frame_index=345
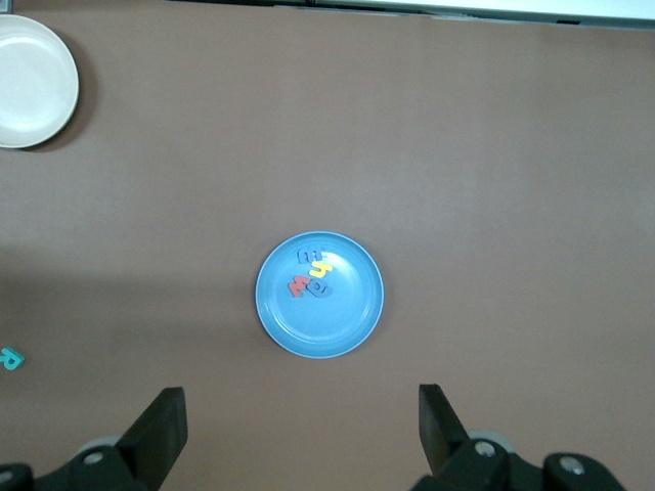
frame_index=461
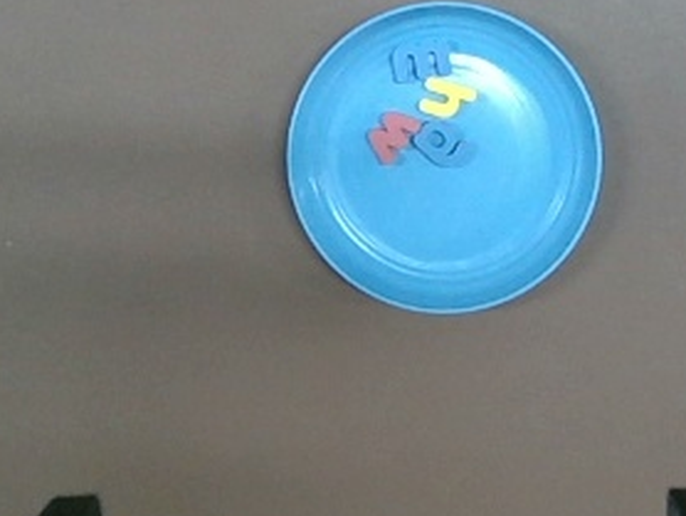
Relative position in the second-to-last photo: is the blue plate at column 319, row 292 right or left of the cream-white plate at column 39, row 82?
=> Right.
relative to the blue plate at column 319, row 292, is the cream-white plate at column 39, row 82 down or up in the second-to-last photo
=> Up.
